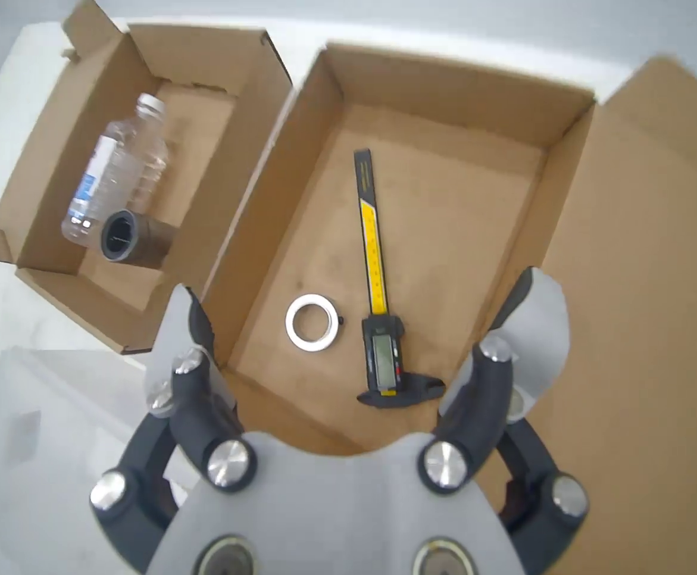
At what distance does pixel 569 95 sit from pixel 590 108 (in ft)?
0.054

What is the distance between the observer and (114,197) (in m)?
0.286

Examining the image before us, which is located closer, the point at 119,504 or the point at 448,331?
the point at 119,504

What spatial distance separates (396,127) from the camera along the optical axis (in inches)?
10.59

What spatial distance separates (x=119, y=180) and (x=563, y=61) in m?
0.459

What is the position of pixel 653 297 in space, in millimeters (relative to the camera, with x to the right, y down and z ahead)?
(192, 7, 172)

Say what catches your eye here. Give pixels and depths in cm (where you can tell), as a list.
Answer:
- yellow scale (374, 266): 25.2 cm
- flat silver metal ring (290, 322)

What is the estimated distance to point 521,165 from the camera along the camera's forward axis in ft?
0.783

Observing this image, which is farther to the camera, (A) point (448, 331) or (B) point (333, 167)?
(B) point (333, 167)

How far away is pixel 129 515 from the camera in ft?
0.205

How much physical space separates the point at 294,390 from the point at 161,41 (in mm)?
411

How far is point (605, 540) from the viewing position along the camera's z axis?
0.557 ft

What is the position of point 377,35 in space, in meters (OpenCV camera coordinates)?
(0.033, -0.275, 0.289)

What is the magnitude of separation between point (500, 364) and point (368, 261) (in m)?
0.182

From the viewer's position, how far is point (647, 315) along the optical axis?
0.563 feet

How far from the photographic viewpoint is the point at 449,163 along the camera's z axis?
0.254 m

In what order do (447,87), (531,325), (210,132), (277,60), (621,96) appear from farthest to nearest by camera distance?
1. (210,132)
2. (277,60)
3. (447,87)
4. (621,96)
5. (531,325)

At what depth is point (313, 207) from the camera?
0.282 meters
